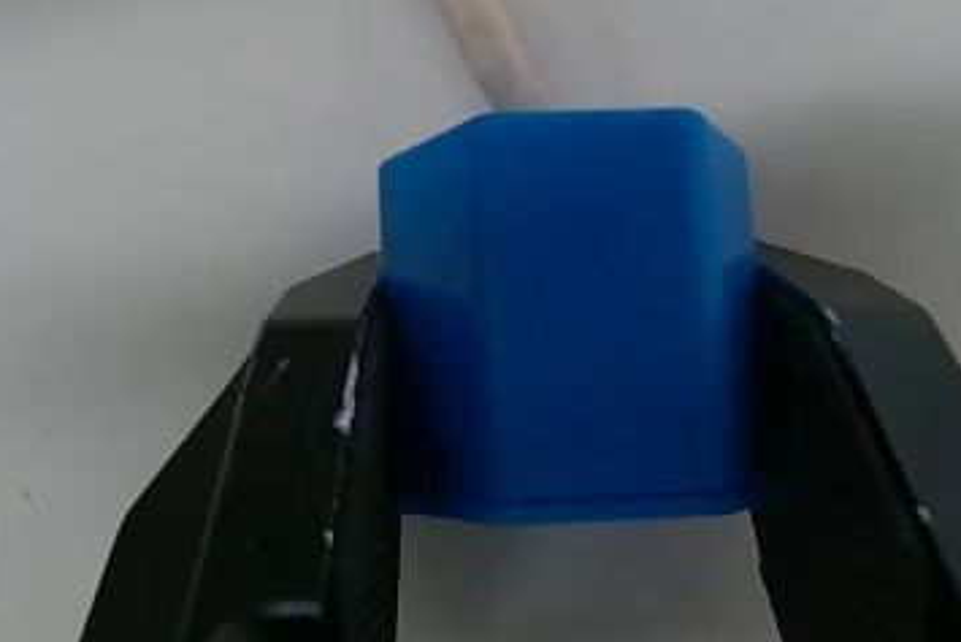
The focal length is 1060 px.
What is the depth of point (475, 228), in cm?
7.7
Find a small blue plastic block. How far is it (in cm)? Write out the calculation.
Pixel: (567, 250)
Edge pixels: (563, 111), (576, 517)
Size in the image = √((576 - 563)² + (517 - 111)²) = 406 px
True size ≈ 2.9 cm
Depth = focal length · true size / size in the image = 1060 · 2.9 / 406 = 7.6 cm
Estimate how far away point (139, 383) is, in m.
0.094
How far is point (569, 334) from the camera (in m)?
0.076
